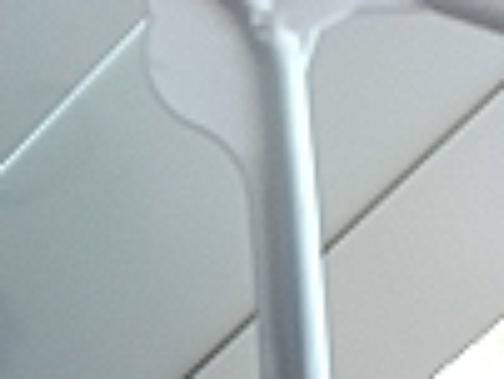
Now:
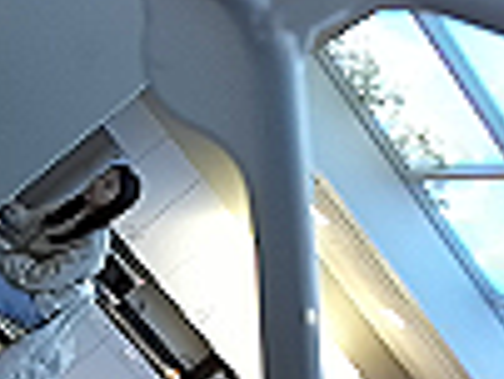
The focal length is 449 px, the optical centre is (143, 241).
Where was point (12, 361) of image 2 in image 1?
out of view
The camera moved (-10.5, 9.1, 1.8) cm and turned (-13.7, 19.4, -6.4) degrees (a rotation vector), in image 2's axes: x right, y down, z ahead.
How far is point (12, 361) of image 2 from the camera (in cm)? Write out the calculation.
In image 1: out of view, so can't triangulate
Depth ≈ 211.8 cm
